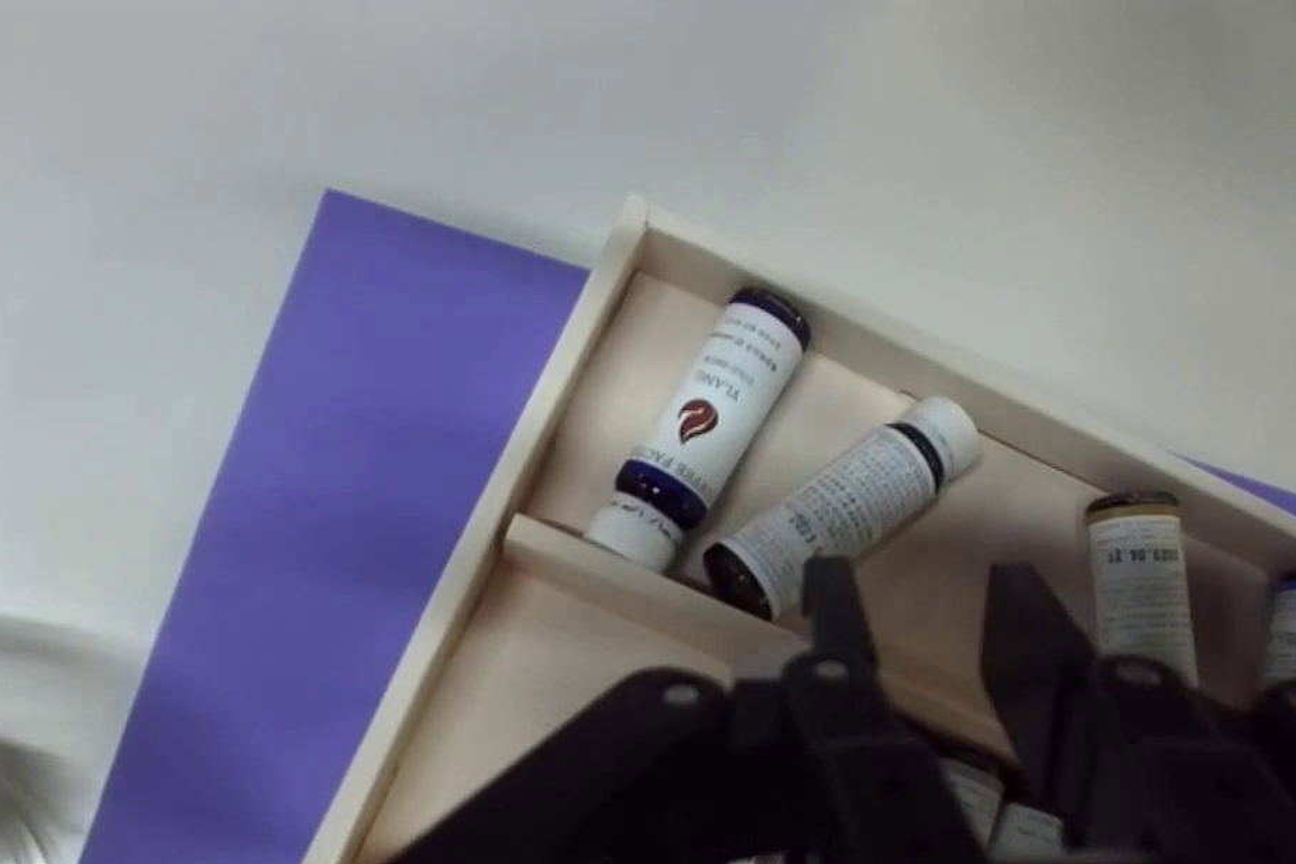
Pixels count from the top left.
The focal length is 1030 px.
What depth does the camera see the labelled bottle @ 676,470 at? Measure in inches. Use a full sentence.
The labelled bottle @ 676,470 lies at roughly 9.9 inches from the camera.
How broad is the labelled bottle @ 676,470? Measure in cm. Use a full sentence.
The breadth of the labelled bottle @ 676,470 is about 2.2 centimeters.
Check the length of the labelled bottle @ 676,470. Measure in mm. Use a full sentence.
Measured end to end, the labelled bottle @ 676,470 is approximately 78 millimeters.
